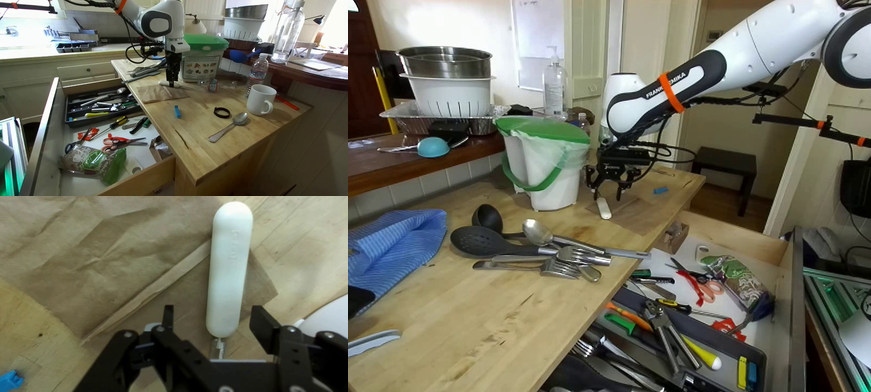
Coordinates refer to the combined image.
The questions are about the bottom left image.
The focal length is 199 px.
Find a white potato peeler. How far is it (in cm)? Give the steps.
Pixel: (229, 269)
Edge pixels: (208, 278), (245, 282)
Apparent span = √((245 − 208)² + (282 − 278)²) = 37 px
Physical span ≈ 2.9 cm
Depth = focal length × physical span ÷ apparent span = 199 × 2.9 ÷ 37 = 15.6 cm
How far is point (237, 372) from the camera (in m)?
0.09
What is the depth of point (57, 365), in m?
0.20
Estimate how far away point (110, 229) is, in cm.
15.0
